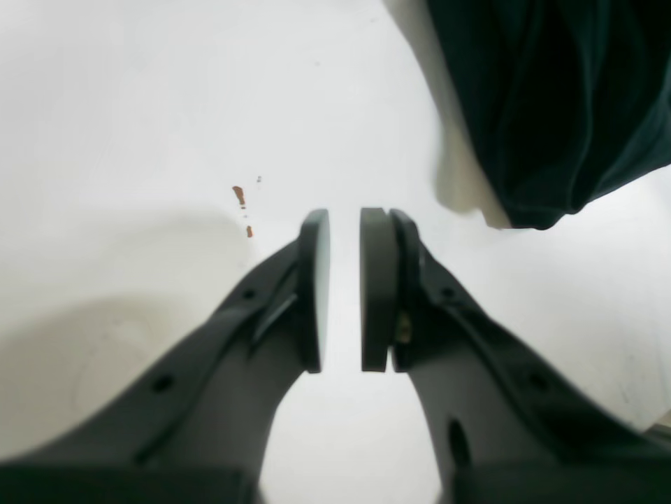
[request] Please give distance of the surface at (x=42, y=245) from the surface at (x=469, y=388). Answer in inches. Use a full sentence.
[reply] The Euclidean distance from the surface at (x=42, y=245) to the surface at (x=469, y=388) measures 6.6 in.
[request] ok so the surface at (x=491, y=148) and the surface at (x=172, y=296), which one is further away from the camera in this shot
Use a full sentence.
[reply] Looking at the surface at (x=491, y=148) and the surface at (x=172, y=296), the one further back is the surface at (x=491, y=148).
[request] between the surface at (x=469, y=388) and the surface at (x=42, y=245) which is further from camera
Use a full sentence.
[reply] Of the surface at (x=469, y=388) and the surface at (x=42, y=245), the camera is farther from the surface at (x=42, y=245).
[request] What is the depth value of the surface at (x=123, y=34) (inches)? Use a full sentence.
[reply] The range from the camera to the surface at (x=123, y=34) is 6.7 in.
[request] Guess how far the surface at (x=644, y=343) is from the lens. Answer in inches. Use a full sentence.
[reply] The depth of the surface at (x=644, y=343) is 8.6 in.
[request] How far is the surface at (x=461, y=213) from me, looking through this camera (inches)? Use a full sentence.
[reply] Relative to the camera, the surface at (x=461, y=213) sits at a depth of 7.6 in.
